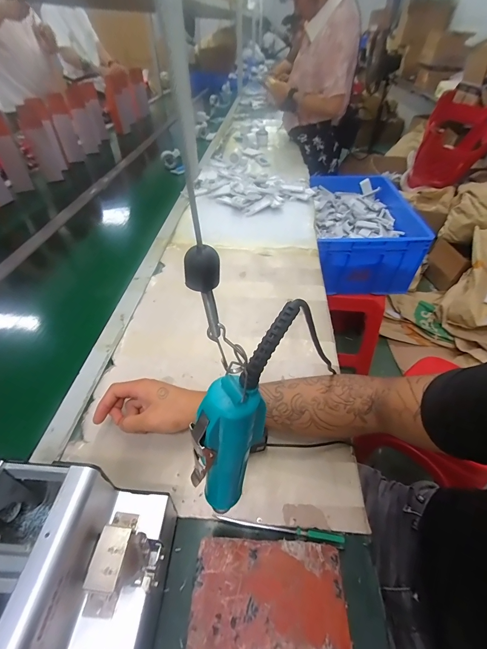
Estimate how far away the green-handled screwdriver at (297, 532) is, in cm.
34.9
